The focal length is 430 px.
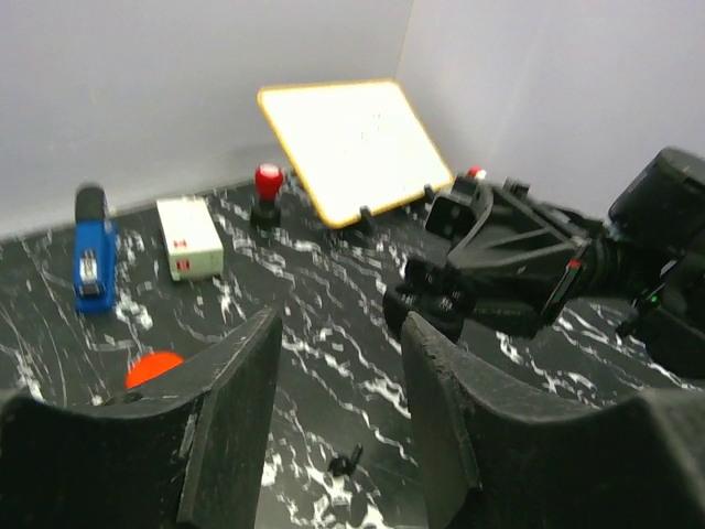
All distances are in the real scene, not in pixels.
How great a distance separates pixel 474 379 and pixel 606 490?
0.048 metres

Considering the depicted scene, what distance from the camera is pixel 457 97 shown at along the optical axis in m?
0.731

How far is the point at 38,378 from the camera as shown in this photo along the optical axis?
342mm

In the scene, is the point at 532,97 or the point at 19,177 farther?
the point at 532,97

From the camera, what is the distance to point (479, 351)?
45.6 centimetres

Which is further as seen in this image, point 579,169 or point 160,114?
point 579,169

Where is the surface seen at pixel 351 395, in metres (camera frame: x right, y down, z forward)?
(0.007, 0.114, 0.385)

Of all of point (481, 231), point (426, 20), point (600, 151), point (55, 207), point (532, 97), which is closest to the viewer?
point (481, 231)

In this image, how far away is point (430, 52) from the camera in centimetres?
74.2

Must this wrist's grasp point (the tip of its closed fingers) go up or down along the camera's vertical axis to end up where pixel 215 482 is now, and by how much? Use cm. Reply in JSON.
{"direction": "down", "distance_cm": 2.1}

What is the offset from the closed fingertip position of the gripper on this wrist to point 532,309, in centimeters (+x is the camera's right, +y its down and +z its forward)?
(12.4, 0.8, 12.9)

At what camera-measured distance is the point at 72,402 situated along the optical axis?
33.1cm

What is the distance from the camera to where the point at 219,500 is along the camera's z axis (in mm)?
81

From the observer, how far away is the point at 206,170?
0.645m

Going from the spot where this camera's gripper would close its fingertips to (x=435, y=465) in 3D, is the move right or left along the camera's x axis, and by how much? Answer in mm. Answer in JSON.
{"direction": "right", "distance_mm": 22}

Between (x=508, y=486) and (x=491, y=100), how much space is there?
733 mm

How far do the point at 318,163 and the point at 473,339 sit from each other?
29.7 cm

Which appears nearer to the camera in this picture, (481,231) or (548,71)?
(481,231)

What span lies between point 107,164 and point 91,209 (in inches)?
4.79

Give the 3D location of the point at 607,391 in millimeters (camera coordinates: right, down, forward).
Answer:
(272, 129, 442)

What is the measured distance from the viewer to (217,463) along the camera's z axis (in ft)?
0.260

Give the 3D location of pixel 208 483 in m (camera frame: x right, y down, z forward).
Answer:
(-0.024, 0.038, 0.075)

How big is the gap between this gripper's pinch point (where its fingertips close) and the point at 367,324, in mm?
314

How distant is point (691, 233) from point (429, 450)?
0.280 meters

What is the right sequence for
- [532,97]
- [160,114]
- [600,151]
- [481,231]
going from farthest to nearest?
[532,97]
[600,151]
[160,114]
[481,231]

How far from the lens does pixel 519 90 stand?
2.152 ft

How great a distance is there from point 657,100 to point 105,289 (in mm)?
680
